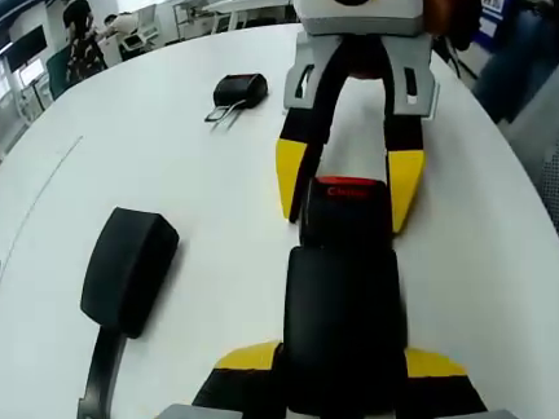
Camera-wise, the spot at (470, 217) or the spot at (550, 360), which is closer? Use a full sentence.
Answer: Of the spot at (470, 217) and the spot at (550, 360), the camera is closer to the spot at (550, 360).
The spot at (251, 58) vs the spot at (185, 163): is the first one farther from the camera? Write 1 for yes and 0 for no.
Answer: 1
distance camera the spot at (359, 82)
Give it in mm. Use a full sentence.
Answer: The spot at (359, 82) sits 287 mm from the camera.
For this photo, is the spot at (220, 61) or the spot at (102, 255) closer to the camera? Use a full sentence.
Answer: Between the spot at (102, 255) and the spot at (220, 61), the nearer to the camera turns out to be the spot at (102, 255).
Between the spot at (251, 58) and the spot at (470, 217), what's the distance? Give it in mm. Use a full sentence.
Answer: Measured point to point, the spot at (251, 58) and the spot at (470, 217) are 382 mm apart.
